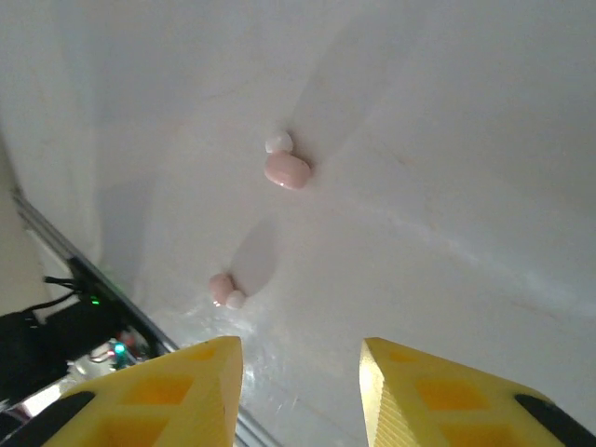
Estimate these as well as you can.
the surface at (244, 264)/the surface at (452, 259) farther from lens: The surface at (244, 264).
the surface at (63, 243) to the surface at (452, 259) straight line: 20.7 in.
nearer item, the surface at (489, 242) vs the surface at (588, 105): The surface at (588, 105).
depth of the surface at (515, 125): 4.2 in.
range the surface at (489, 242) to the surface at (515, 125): 1.5 in.
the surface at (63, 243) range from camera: 19.6 in.
